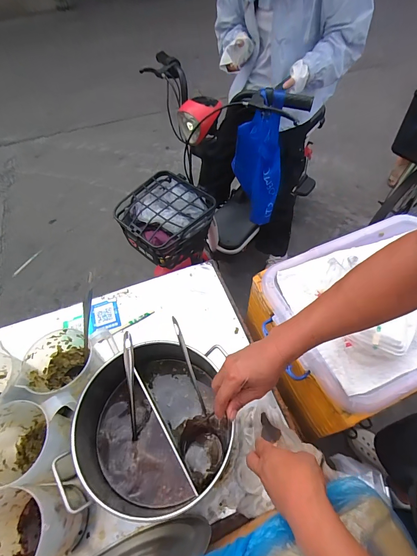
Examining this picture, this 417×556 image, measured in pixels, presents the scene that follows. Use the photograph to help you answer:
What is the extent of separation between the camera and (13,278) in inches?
71.25

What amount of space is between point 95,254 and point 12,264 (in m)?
0.483

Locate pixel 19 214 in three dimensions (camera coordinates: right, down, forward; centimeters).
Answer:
(-125.6, -42.2, 199.0)

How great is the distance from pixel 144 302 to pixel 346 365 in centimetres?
55.6

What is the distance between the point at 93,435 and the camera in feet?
2.086

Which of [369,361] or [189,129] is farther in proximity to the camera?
[189,129]

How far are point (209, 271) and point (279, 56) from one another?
2.700 feet

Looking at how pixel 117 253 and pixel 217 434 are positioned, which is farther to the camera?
pixel 117 253

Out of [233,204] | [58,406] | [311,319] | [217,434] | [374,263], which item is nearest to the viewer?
[374,263]

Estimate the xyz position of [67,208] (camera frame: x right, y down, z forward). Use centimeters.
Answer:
(-96.1, -47.5, 204.3)

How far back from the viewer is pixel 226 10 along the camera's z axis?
3.943ft

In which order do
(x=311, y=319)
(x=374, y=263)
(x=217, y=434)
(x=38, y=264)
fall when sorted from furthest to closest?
(x=38, y=264), (x=217, y=434), (x=311, y=319), (x=374, y=263)

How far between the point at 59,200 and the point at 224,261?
124.2cm

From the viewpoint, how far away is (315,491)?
34.5 centimetres

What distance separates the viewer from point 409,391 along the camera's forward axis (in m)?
0.571

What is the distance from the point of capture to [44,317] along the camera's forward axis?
2.884 feet

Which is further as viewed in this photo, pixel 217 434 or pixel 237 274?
pixel 237 274

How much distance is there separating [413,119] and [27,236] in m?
2.119

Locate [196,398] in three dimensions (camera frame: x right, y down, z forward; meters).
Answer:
(-0.026, 0.268, 0.666)

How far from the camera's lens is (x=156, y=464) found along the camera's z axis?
61.8cm

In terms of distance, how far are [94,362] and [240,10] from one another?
1.374 meters

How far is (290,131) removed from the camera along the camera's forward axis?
1.230m

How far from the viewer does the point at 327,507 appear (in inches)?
13.09
